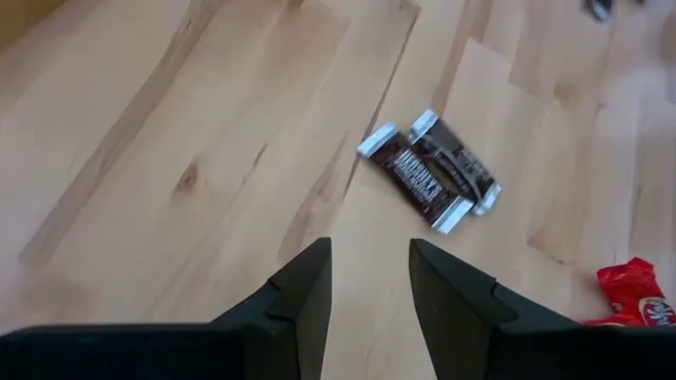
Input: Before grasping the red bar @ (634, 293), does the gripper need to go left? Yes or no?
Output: No
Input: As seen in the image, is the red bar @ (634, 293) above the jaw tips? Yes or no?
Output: No
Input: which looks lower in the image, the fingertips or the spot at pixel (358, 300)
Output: The spot at pixel (358, 300)
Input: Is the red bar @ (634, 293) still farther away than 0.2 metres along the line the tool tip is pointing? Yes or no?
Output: No
